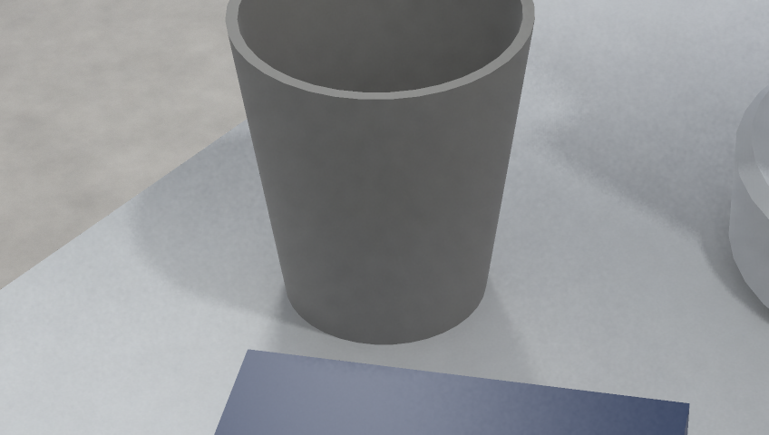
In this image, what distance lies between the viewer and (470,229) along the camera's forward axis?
0.669 metres

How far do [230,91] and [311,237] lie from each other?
60.41 inches

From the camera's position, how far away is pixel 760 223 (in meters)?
0.681

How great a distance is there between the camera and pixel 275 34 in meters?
0.682

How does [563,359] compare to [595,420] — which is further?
[563,359]

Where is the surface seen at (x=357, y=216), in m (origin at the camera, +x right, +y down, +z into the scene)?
(-0.007, 0.000, 0.654)

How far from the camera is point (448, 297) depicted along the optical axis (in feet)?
2.235

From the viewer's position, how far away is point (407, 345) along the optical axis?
686 mm

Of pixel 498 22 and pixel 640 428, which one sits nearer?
pixel 640 428

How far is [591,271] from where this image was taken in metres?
0.709

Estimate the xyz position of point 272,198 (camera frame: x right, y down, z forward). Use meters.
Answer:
(-0.028, -0.005, 0.672)

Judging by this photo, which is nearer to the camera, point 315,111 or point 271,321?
point 315,111

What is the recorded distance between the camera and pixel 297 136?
643mm

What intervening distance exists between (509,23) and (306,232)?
0.074 m

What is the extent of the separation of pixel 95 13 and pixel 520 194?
5.225 ft

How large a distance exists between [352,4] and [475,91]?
71 millimetres

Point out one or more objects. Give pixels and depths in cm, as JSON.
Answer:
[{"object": "cup", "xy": [382, 162], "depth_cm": 64.1}]

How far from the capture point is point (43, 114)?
2172 mm
